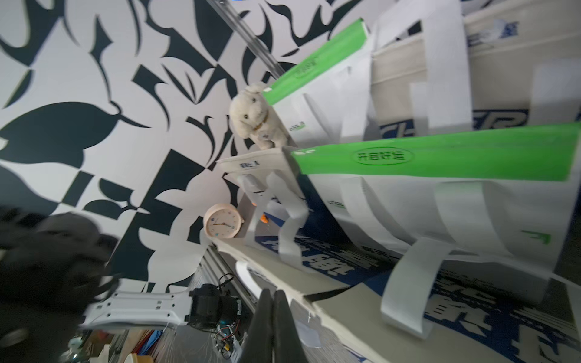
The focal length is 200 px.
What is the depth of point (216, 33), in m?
0.704
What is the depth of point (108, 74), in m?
0.559
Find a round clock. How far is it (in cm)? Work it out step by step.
Position in the image: (222, 218)
Endpoints: (203, 220), (243, 220)
Span in the image = 243 - 203 = 40 px
True span ≈ 13.4 cm
Depth = focal length × true span / span in the image = 200 × 13.4 / 40 = 67.0 cm
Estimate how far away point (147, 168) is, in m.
0.651
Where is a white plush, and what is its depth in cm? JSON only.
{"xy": [257, 122], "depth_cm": 64.3}
